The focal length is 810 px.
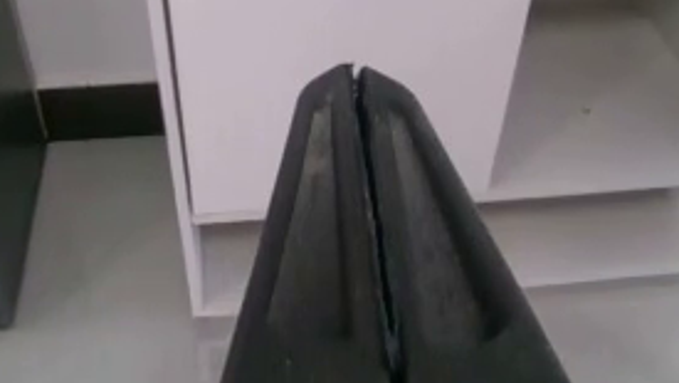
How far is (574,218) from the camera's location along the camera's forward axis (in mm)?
877

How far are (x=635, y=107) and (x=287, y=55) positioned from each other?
0.410 meters

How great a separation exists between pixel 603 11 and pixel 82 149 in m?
0.624

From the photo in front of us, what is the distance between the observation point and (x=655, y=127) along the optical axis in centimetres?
80.8

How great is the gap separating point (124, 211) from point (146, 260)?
0.071m

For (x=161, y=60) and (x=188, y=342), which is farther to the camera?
(x=188, y=342)

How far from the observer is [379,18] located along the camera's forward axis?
1.886 feet

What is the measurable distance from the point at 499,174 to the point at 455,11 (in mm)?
219

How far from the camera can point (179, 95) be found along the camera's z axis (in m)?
0.591

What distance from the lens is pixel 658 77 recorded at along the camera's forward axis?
2.789ft

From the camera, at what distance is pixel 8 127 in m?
0.803

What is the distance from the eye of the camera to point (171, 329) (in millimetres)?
798

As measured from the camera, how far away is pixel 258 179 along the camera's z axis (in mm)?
669

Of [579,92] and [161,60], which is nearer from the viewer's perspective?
[161,60]

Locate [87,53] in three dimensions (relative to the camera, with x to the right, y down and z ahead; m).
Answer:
(-0.288, -0.157, 0.898)

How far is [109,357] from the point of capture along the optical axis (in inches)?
30.60

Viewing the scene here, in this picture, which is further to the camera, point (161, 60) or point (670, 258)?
point (670, 258)

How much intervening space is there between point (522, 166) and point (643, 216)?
19.6cm

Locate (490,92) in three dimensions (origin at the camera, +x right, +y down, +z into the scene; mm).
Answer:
(117, -78, 647)

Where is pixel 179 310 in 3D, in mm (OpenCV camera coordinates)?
(-163, 118, 814)

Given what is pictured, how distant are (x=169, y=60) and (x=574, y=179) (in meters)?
0.399
